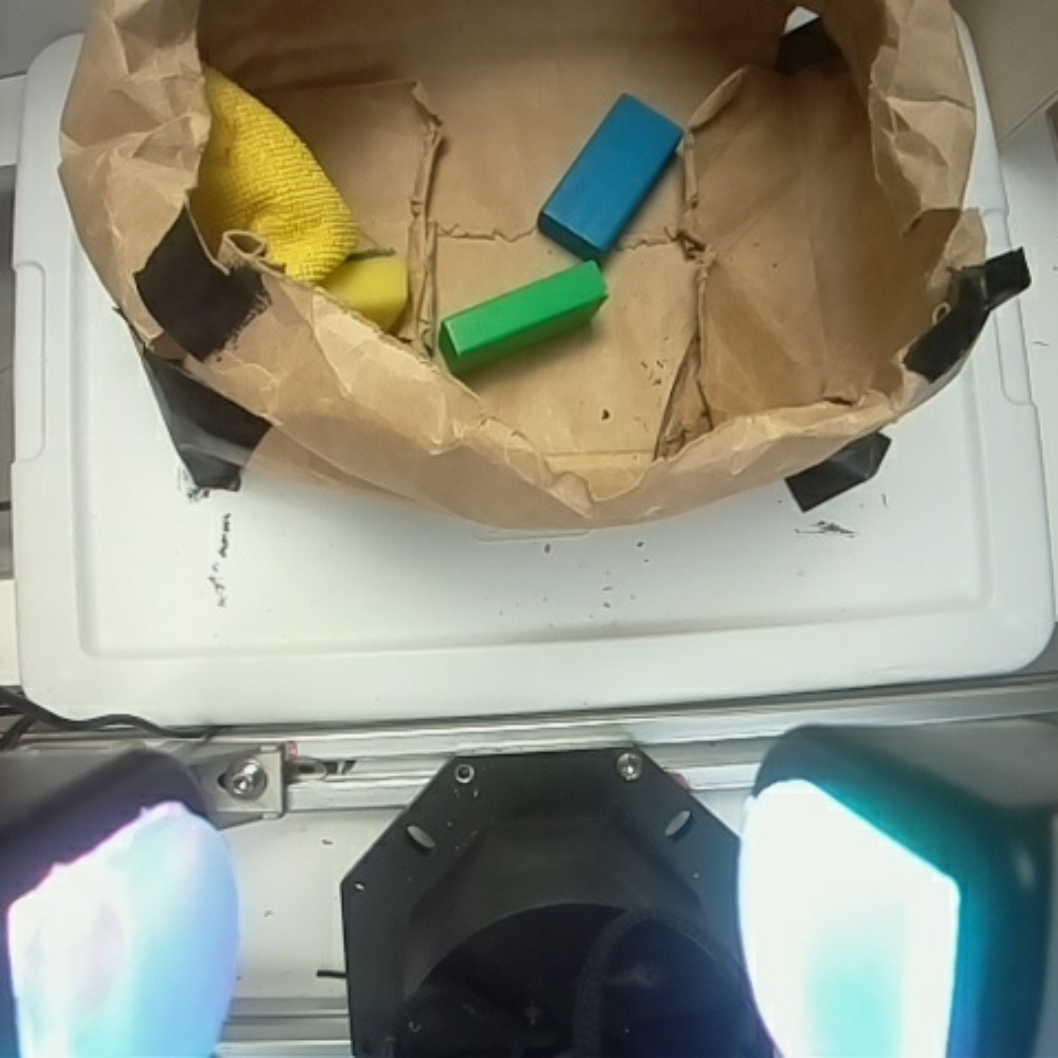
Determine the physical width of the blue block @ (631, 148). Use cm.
approx. 3.1 cm

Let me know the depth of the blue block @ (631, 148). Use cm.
approx. 27.7 cm

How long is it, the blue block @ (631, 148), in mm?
approx. 65 mm

